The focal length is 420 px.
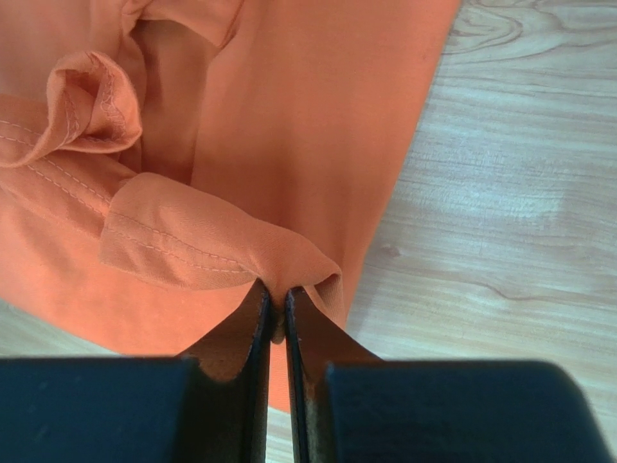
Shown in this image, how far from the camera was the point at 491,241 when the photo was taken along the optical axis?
196mm

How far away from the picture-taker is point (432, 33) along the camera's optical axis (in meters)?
0.167

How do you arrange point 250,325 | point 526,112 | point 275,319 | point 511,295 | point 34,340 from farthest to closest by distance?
point 34,340
point 511,295
point 526,112
point 275,319
point 250,325

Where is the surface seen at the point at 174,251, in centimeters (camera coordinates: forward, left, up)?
(15.2, 5.0, -0.7)

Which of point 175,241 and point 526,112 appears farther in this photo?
point 526,112

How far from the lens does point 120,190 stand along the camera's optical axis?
157 mm

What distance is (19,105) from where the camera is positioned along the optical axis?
0.151m

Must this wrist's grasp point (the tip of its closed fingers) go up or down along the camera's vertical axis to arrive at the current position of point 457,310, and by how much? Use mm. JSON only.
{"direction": "down", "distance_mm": 23}

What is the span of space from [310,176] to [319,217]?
0.76 inches

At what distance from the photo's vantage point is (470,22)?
0.548 ft

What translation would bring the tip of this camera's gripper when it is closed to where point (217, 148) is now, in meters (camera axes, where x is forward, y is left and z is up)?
(0.044, 0.033, 0.056)

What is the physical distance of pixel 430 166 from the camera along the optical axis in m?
0.189

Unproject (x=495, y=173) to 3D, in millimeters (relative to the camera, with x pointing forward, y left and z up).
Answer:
(185, -81, 25)

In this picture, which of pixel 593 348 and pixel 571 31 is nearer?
pixel 571 31

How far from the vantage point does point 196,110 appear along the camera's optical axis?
0.193 m

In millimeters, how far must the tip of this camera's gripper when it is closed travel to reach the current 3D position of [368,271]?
76

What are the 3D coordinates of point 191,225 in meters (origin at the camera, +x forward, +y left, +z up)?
(0.147, 0.042, 0.002)

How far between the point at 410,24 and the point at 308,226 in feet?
0.307

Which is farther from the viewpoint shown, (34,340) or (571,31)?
(34,340)

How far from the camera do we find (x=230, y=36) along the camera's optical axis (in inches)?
7.07

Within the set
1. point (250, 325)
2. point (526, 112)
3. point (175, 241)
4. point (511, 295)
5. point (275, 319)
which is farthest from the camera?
point (511, 295)

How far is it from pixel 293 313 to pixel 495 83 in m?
0.133

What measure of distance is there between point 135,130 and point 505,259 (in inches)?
6.90

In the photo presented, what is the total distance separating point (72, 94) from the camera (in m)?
0.146

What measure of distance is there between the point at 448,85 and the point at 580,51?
0.048 meters

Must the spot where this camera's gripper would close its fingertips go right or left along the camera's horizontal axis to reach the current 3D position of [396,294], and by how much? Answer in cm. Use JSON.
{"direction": "right", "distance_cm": 5.5}

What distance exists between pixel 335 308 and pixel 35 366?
0.124 metres
